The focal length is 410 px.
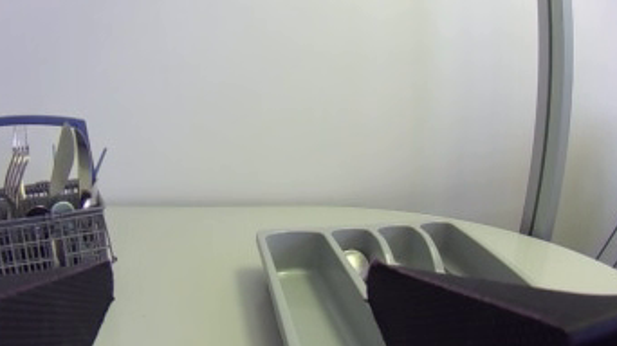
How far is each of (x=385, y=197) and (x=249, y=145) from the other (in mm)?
308

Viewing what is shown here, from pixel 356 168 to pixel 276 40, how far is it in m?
0.30

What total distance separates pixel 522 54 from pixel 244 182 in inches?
27.74

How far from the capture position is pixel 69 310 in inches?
2.77

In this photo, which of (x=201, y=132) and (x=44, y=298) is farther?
(x=201, y=132)

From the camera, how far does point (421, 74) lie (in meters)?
0.82

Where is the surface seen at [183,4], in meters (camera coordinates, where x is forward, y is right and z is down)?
(0.705, -0.230, -0.322)

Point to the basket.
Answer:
[13,235]

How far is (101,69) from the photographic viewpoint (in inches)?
27.69

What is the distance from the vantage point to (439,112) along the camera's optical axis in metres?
0.85

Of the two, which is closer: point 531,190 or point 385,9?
point 531,190

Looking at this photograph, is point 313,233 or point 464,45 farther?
point 464,45

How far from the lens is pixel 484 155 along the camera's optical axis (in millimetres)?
888

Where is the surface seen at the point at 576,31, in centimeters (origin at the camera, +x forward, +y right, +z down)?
(86.2, 71.7, -35.6)

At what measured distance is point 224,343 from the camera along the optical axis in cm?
37.0

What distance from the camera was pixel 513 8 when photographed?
821mm

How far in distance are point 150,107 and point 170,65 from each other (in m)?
0.09

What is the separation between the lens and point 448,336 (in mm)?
71
